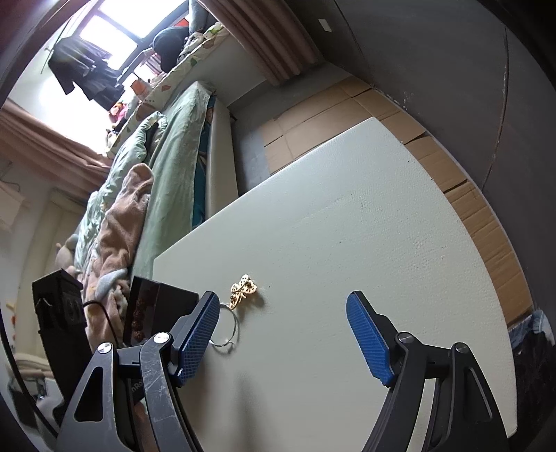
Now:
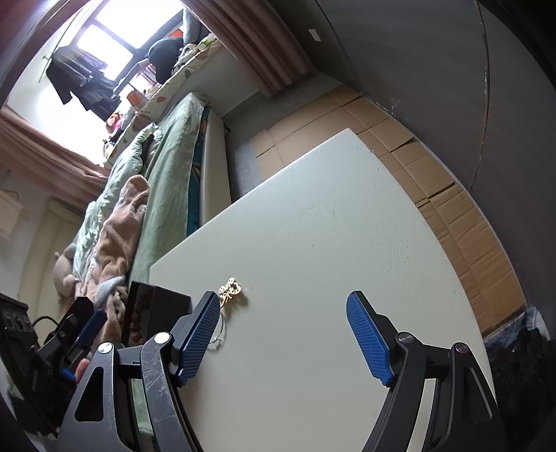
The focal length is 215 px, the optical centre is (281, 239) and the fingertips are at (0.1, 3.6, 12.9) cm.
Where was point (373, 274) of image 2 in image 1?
[405, 273]
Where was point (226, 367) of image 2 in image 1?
[236, 370]
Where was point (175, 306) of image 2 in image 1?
[180, 304]
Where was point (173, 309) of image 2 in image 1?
[179, 308]
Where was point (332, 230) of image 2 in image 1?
[358, 224]
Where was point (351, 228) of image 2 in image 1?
[379, 222]
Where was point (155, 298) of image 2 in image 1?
[159, 295]
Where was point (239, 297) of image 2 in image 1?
[254, 297]
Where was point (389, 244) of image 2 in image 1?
[421, 240]
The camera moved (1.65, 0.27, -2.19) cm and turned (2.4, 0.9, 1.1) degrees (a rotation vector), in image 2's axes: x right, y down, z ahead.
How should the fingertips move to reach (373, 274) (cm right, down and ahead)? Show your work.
In image 1: (405, 273)
Lens distortion: too large to triangulate
Estimated depth ≈ 16.4 cm
Right of the camera ≈ 7.6 cm
Down from the camera ≈ 2.9 cm
Offset = (right, down, depth) - fingertips = (7.6, 2.9, 16.4) - (0.1, 3.6, 12.9) = (7.5, -0.7, 3.5) cm
Between the fingers? no
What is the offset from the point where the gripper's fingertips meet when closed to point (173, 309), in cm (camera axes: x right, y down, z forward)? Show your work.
In image 1: (179, 308)
Lens distortion: too large to triangulate
Estimated depth ≈ 25.4 cm
Right of the camera ≈ -14.6 cm
Down from the camera ≈ 9.5 cm
Offset = (right, down, depth) - fingertips = (-14.6, 9.5, 25.4) - (0.1, 3.6, 12.9) = (-14.7, 5.9, 12.5) cm
Between the fingers? no
